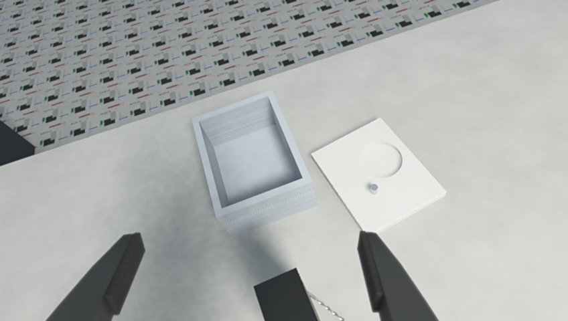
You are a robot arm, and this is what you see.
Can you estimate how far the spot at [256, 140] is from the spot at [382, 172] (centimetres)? 17.1
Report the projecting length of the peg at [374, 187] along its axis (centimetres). 1.1
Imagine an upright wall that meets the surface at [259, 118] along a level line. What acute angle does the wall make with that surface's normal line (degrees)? 90
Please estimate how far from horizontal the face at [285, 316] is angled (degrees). 0
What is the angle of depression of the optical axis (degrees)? 57
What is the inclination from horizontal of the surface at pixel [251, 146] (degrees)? 0
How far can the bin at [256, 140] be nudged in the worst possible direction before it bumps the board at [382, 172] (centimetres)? 1.8
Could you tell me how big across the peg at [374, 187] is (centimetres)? 0.8
